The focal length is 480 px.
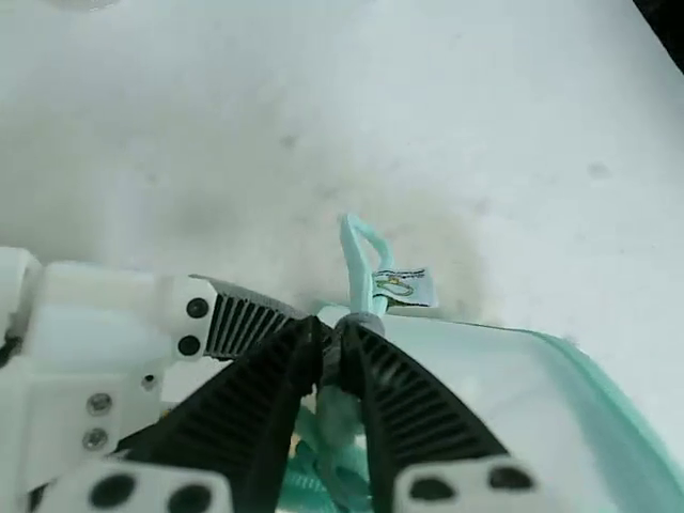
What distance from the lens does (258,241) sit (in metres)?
0.320

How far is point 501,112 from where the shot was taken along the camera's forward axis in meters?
0.358

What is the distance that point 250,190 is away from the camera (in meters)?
0.323

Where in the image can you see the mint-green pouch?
[535, 394]

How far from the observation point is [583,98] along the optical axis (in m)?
0.368

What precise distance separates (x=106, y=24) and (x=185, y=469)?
33.9cm

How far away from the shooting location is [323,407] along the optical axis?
129 millimetres

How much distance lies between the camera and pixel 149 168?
12.42 inches

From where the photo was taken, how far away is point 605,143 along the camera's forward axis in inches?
14.44

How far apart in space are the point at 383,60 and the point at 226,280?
19.2cm

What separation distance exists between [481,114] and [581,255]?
127 millimetres

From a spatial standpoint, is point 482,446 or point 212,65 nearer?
point 482,446

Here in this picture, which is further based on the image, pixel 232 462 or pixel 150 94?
pixel 150 94

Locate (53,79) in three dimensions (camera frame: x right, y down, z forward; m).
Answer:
(-0.194, -0.115, 0.314)

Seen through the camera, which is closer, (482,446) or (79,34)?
(482,446)

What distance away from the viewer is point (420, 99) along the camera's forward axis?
1.147ft

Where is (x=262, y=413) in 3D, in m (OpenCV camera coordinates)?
(-0.018, 0.031, 0.096)
